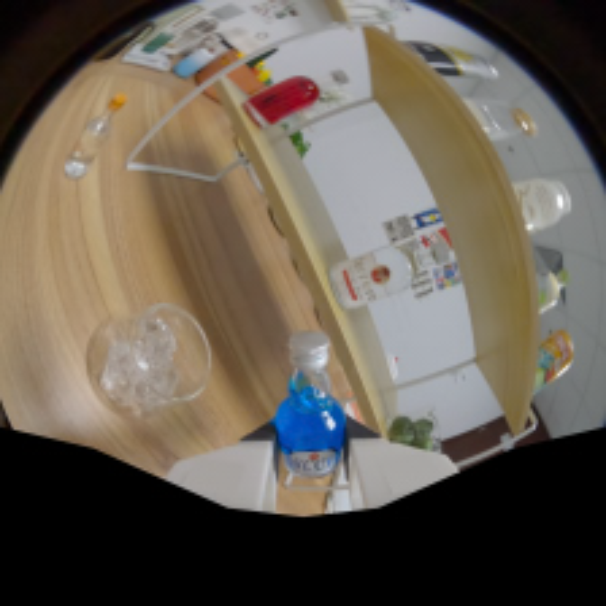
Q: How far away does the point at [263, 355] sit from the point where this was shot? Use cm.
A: About 34.7 centimetres from the camera.
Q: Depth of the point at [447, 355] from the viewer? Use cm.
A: About 193.9 centimetres.
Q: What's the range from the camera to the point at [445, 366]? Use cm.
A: 197.6 centimetres.
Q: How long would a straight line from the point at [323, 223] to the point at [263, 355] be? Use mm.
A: Estimated: 209 millimetres.
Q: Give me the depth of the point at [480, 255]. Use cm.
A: I'd estimate 20.4 centimetres.
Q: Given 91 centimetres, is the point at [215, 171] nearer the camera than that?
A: Yes
